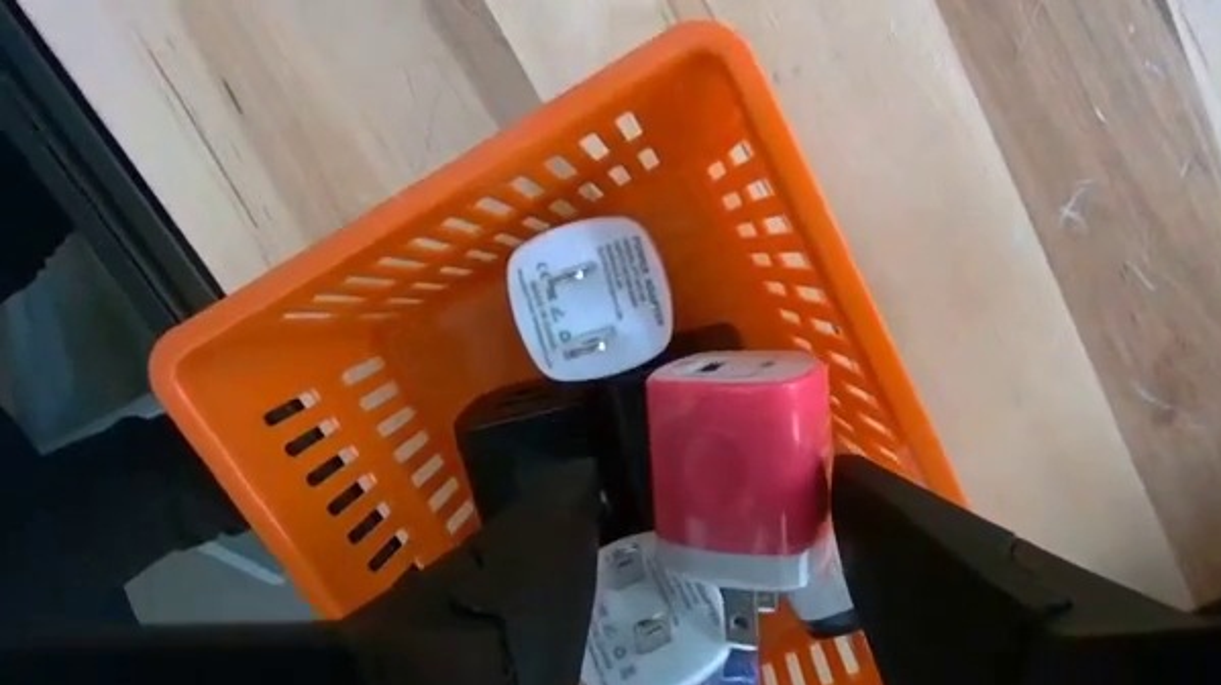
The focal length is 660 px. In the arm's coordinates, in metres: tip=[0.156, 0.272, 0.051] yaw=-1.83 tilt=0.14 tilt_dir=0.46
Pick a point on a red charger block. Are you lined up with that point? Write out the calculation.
Red charger block: pixel (738, 465)
Spot straight below the gripper: (733, 482)
Offset right in the picture: about 0.000 m
Offset up in the picture: about 0.006 m
Picture right, in the arm's axes = (cos(yaw), sin(yaw)) = (cos(-1.83), sin(-1.83)) = (-0.256, -0.967)
Picture up, in the arm's axes = (-sin(yaw), cos(yaw)) = (0.967, -0.256)
Move = offset right * picture right + offset up * picture up = 0.000 * (-0.256, -0.967) + 0.006 * (0.967, -0.256) = (0.006, -0.002) m
Target = tip + move = (0.156, 0.272) + (0.006, -0.002) = (0.162, 0.270) m
Length of the move = sqrt(0.006^2 + (-0.002)^2) = 0.006 m
Lined up (within 0.02 m)? 0.006 < 0.02, so yes
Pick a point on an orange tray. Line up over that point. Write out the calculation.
Orange tray: pixel (266, 367)
Spot straight below the gripper: (733, 482)
Offset right in the picture: about -0.092 m
Offset up in the picture: about 0.013 m
Picture right, in the arm's axes = (cos(yaw), sin(yaw)) = (cos(-1.83), sin(-1.83)) = (-0.256, -0.967)
Picture up, in the arm's axes = (-sin(yaw), cos(yaw)) = (0.967, -0.256)
Move = offset right * picture right + offset up * picture up = -0.092 * (-0.256, -0.967) + 0.013 * (0.967, -0.256) = (0.036, 0.086) m
Target = tip + move = (0.156, 0.272) + (0.036, 0.086) = (0.192, 0.358) m
Length of the move = sqrt(0.036^2 + 0.086^2) = 0.093 m
Lined up before moving (within 0.02 m)? 0.093 >= 0.02, so no
